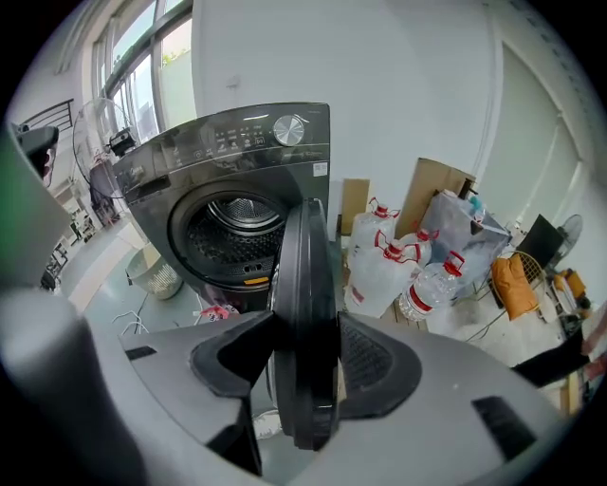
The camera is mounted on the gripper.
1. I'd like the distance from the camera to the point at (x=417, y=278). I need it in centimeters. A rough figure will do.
74 centimeters
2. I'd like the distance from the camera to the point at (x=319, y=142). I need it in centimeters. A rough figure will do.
30 centimeters
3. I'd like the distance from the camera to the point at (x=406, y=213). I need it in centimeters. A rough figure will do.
109 centimeters
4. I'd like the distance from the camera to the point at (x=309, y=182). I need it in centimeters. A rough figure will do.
36 centimeters
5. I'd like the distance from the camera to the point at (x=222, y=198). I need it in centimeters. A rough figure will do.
33 centimeters
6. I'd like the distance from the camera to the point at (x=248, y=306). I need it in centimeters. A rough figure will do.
71 centimeters
